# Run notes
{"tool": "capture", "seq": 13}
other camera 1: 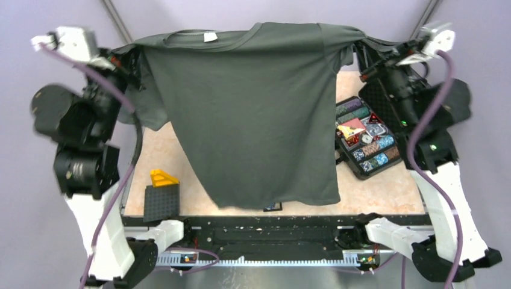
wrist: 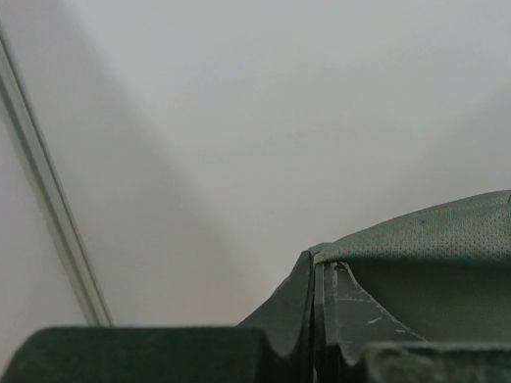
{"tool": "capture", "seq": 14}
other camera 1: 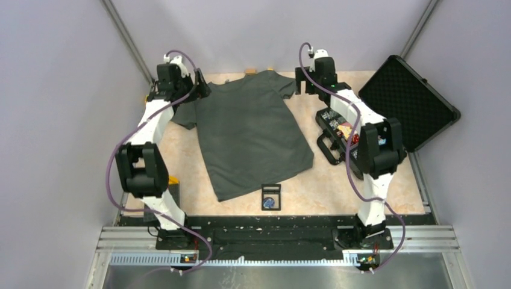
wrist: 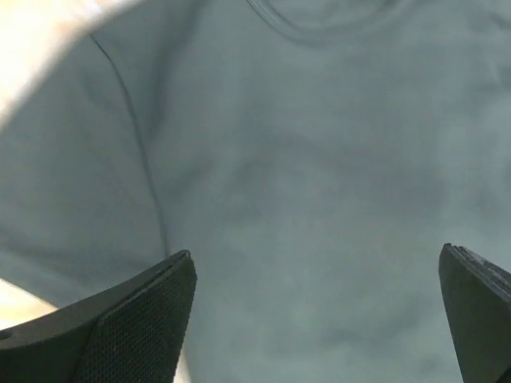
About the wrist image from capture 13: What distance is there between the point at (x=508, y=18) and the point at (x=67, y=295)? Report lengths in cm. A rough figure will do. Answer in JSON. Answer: {"value_cm": 84}
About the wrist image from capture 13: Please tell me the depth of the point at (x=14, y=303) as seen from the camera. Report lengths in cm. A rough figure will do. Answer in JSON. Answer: {"value_cm": 60}
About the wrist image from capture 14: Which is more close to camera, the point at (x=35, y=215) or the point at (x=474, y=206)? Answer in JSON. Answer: {"value": "point at (x=35, y=215)"}
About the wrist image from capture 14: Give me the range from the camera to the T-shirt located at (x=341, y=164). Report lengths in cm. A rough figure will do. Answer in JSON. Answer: {"value_cm": 34}
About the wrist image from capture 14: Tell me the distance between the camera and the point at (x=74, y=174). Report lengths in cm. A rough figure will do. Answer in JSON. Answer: {"value_cm": 31}
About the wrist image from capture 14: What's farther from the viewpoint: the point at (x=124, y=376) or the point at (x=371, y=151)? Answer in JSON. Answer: {"value": "point at (x=371, y=151)"}
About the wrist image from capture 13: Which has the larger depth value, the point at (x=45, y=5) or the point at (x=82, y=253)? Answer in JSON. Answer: {"value": "point at (x=82, y=253)"}
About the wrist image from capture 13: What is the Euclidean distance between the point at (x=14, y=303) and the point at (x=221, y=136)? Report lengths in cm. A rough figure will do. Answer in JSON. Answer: {"value_cm": 36}
